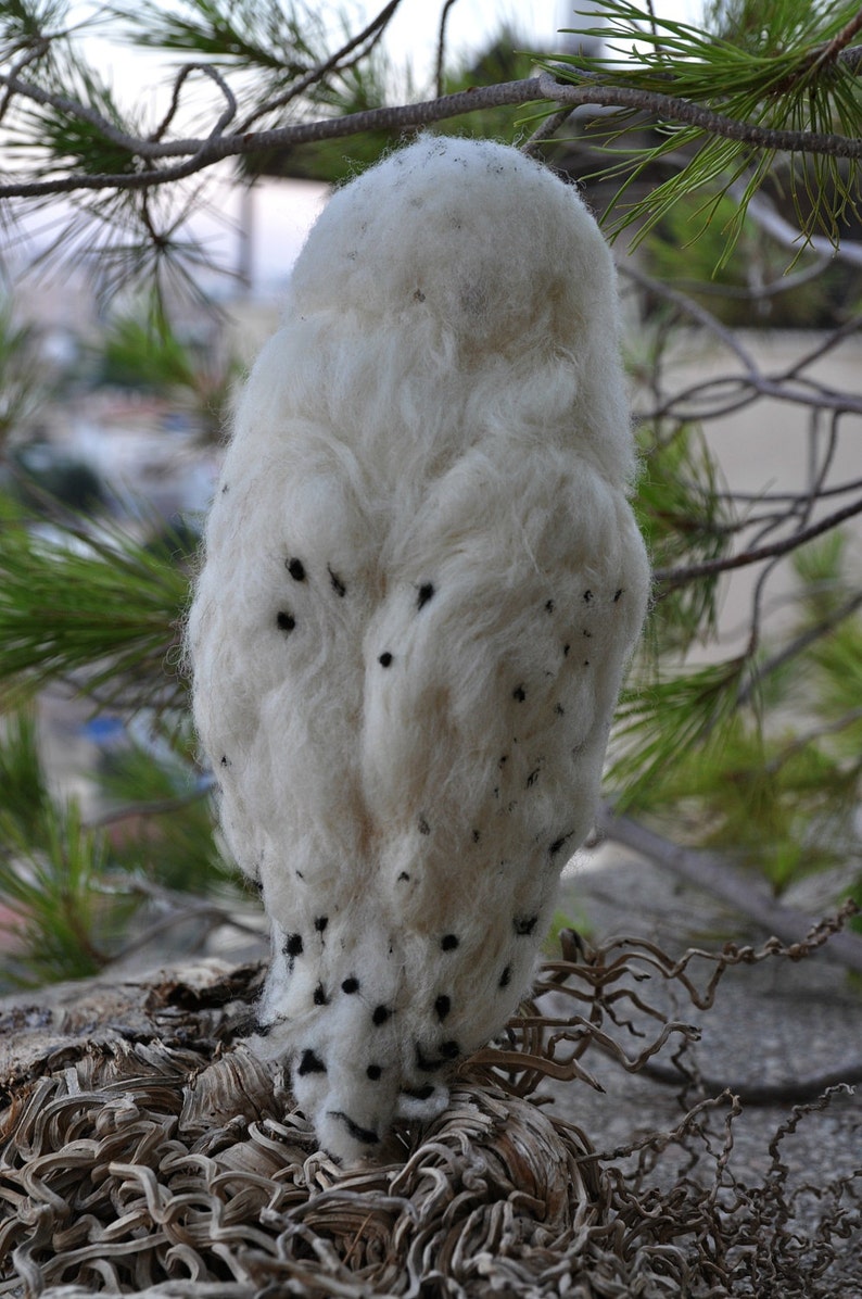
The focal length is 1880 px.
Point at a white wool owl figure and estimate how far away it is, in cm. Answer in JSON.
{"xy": [422, 620], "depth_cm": 47.6}
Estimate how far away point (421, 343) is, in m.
0.485
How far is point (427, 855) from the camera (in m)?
0.484
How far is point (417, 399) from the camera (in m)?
0.482
